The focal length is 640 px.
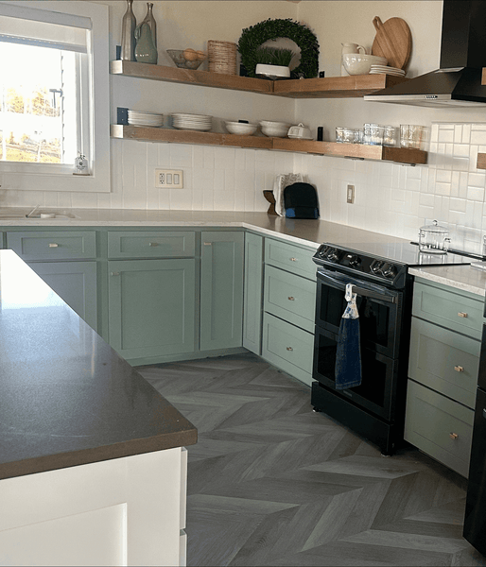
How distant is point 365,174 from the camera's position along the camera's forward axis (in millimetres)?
4203

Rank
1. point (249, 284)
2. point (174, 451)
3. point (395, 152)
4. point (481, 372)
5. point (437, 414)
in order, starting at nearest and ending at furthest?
point (174, 451), point (481, 372), point (437, 414), point (395, 152), point (249, 284)

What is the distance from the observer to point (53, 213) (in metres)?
4.05

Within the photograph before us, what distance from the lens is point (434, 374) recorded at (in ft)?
9.02

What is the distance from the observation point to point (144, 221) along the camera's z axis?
3844 millimetres

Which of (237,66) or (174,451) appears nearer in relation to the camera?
(174,451)

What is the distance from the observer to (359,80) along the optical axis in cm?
367

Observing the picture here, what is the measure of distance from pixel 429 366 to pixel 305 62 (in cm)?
265

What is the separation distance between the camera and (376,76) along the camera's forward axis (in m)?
3.57

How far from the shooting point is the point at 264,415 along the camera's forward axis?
3.43m

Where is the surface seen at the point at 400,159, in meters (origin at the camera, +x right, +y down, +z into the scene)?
(0.87, -0.69, 3.55)

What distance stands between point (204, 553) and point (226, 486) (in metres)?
0.47

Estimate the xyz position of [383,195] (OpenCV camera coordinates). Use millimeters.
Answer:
(888, -559, 4055)

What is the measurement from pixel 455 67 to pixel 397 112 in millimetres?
798

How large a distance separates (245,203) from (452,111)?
5.87 ft

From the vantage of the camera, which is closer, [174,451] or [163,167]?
[174,451]

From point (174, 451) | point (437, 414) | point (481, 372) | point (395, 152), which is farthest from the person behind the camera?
point (395, 152)

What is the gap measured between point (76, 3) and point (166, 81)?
0.74 m

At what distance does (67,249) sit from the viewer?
3717 millimetres

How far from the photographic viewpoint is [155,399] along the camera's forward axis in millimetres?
1165

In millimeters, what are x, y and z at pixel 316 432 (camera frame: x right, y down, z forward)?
(369, 751, 3232)

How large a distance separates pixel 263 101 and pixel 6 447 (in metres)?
4.20

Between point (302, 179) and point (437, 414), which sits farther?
point (302, 179)
